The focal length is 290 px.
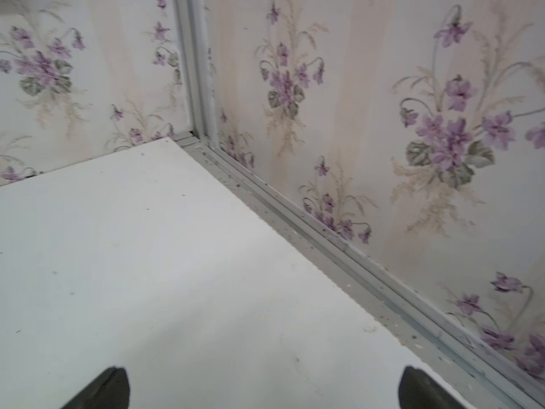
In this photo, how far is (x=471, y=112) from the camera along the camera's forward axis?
0.24 m

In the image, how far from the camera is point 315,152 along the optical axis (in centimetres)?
38.8

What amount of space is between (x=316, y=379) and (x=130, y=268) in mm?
191

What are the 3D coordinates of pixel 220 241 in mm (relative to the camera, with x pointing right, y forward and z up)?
(-55, 300, -37)

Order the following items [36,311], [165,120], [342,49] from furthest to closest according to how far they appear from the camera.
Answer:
[165,120] → [342,49] → [36,311]

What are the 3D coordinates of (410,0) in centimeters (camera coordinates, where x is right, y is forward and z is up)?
(11.4, 25.5, 15.8)

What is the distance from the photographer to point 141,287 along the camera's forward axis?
25.0 cm

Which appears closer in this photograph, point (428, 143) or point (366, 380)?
point (366, 380)

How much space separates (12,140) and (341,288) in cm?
49.3

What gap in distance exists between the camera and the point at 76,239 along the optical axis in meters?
0.29

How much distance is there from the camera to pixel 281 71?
390 millimetres

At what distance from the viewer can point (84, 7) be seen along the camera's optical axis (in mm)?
404

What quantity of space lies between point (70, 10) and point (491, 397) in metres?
0.61

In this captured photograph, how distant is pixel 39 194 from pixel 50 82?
0.17 metres

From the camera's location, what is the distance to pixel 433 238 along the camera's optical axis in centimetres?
29.6

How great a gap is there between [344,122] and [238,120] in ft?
0.71

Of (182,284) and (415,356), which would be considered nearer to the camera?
(415,356)

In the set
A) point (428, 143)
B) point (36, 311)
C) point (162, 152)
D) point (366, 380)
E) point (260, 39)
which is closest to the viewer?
point (366, 380)

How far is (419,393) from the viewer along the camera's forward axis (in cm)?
8.0

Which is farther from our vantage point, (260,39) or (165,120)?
(165,120)

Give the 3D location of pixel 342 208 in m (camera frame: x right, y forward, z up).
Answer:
(0.090, 0.380, -0.006)

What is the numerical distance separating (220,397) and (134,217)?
0.720 ft

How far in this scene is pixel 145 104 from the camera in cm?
50.7
